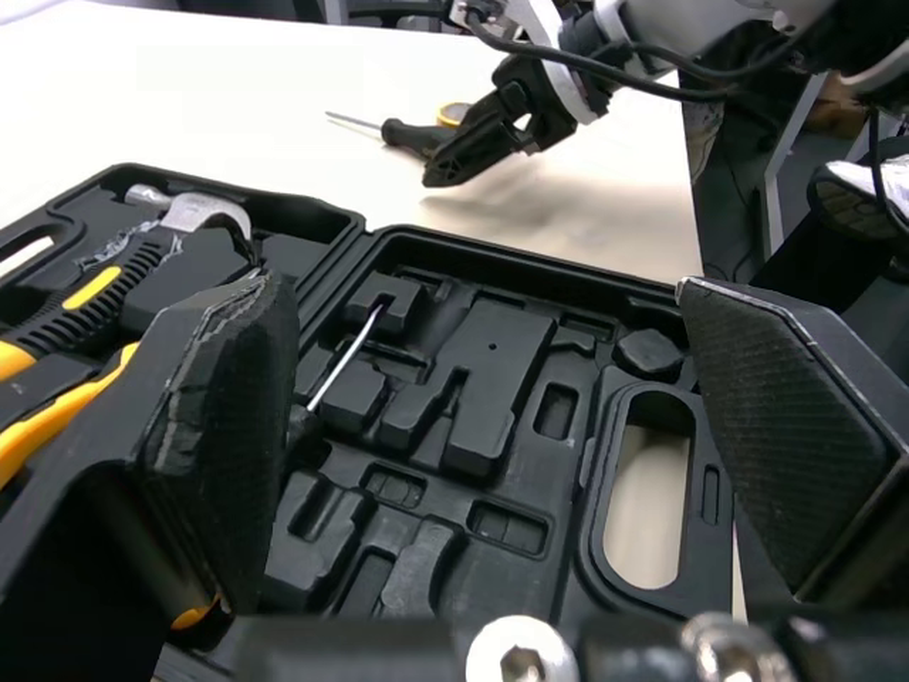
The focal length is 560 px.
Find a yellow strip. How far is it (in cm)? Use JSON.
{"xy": [108, 273], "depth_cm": 27.1}
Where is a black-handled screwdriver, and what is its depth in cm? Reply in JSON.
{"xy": [421, 141], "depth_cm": 40.6}
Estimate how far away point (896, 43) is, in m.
0.252
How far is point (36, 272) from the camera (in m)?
0.278
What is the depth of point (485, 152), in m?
0.344
